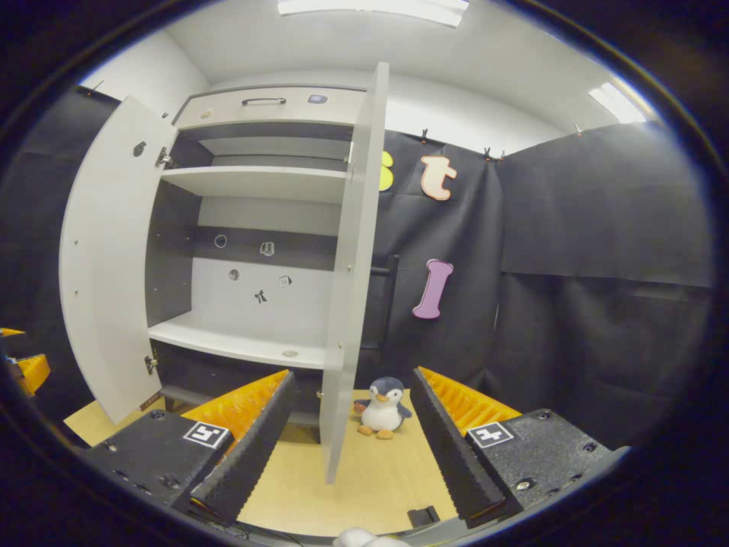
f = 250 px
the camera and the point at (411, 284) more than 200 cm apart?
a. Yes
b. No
b.
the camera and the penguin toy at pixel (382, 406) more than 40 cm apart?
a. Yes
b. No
a.
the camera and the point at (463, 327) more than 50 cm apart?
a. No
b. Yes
b.
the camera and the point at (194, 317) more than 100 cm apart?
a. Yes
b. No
b.
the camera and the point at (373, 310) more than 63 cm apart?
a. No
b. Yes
b.
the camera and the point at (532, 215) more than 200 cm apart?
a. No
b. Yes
a.
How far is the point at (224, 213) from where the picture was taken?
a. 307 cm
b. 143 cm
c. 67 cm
c.
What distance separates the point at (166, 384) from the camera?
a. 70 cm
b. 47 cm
b.
